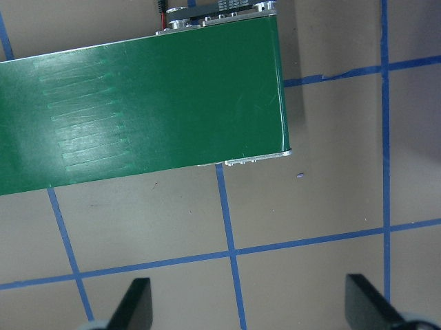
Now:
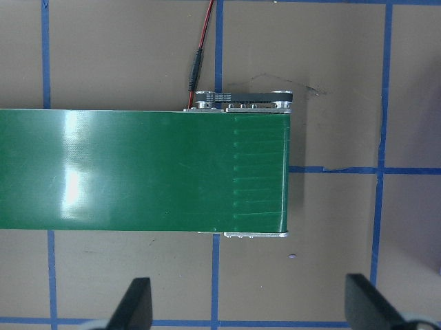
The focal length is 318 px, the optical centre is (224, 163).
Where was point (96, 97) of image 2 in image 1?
[60, 39]
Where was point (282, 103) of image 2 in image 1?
[265, 4]
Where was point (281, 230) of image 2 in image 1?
[284, 149]
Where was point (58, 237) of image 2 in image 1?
[59, 195]
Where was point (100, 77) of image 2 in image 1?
[59, 15]
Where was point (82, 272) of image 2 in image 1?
[92, 226]
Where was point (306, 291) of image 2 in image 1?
[319, 207]
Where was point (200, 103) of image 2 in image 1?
[174, 23]
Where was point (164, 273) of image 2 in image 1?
[174, 214]
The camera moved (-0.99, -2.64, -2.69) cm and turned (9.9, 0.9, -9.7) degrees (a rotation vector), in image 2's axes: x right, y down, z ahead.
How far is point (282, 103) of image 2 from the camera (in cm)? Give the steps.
Same point in image 1: (265, 4)
Lens distortion: small
With the camera's turn undone = (265, 4) rotated by (-9.9, -0.9, 9.7) degrees = (277, 76)
Disparity in y = 76 - 103 = -27 px
Pixels from centre = 76 - 163 = -87 px
Depth = (focal length · move down - pixels from centre · move ahead) / disparity = (318 · (-2.64) - (-87) · (-2.69)) / (-27) = (-839.52 - 234.03) / (-27) = -1073.55 / (-27) = 39.8 cm
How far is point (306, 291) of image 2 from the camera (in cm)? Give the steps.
Same point in image 1: (319, 207)
Lens distortion: small
With the camera's turn undone = (319, 207) rotated by (-9.9, -0.9, 9.7) degrees = (304, 280)
Disparity in y = 280 - 291 = -11 px
Pixels from centre = 280 - 163 = 117 px
Depth = (focal length · move down - pixels from centre · move ahead) / disparity = (318 · (-2.64) - 117 · (-2.69)) / (-11) = (-839.52 - (-314.73)) / (-11) = -524.79 / (-11) = 47.7 cm
